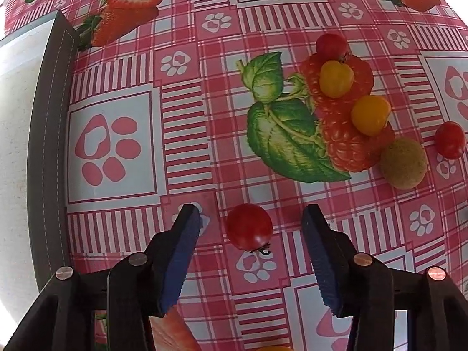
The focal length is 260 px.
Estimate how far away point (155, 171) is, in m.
0.131
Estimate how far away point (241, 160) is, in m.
0.132
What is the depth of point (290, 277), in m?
0.115
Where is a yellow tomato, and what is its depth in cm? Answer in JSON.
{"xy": [371, 109], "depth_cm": 12.2}
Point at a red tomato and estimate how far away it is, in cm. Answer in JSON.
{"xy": [450, 136], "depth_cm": 11.6}
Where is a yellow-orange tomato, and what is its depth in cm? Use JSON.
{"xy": [336, 76], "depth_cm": 12.8}
